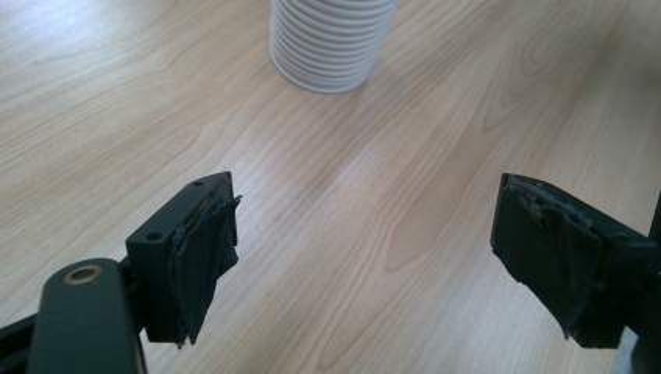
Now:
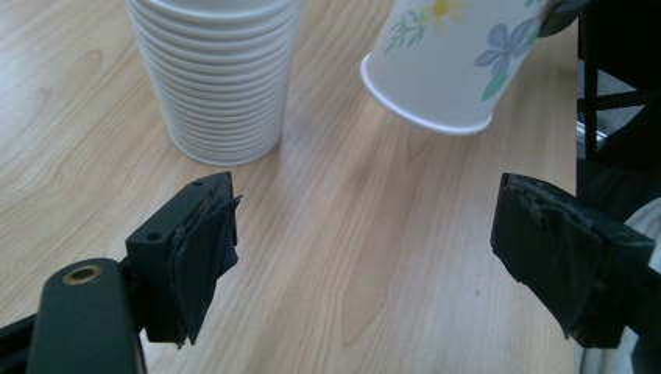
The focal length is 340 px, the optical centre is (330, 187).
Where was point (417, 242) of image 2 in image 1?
[475, 203]
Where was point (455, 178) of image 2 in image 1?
[527, 158]
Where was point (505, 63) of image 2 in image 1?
moved
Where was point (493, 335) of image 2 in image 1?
[533, 308]
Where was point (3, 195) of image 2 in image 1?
[131, 68]
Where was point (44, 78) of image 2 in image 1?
out of view
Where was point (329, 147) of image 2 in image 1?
[410, 99]
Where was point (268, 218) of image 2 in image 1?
[341, 144]
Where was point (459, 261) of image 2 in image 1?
hidden
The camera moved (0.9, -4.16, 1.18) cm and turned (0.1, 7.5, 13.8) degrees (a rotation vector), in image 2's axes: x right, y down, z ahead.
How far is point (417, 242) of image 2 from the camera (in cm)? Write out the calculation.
In image 1: (475, 203)
Lens distortion: small
Corrected for the turn = (475, 203) rotated by (-0.1, -7.5, -13.8) degrees = (425, 175)
Parallax in y = 175 - 242 = -67 px
Pixels from centre = 175 - 187 = -12 px
Depth = (focal length · move down - pixels from centre · move ahead) / parallax = (340 · (-4.16) - (-12) · 1.18) / (-67) = (-1414.4 - (-14.16)) / (-67) = -1400.24 / (-67) = 20.9 cm
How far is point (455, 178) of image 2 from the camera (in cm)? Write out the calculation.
In image 1: (527, 158)
Lens distortion: small
Corrected for the turn = (527, 158) rotated by (-0.1, -7.5, -13.8) degrees = (460, 122)
Parallax in y = 122 - 178 = -56 px
Pixels from centre = 122 - 187 = -65 px
Depth = (focal length · move down - pixels from centre · move ahead) / parallax = (340 · (-4.16) - (-65) · 1.18) / (-56) = (-1414.4 - (-76.7)) / (-56) = -1337.7 / (-56) = 23.9 cm
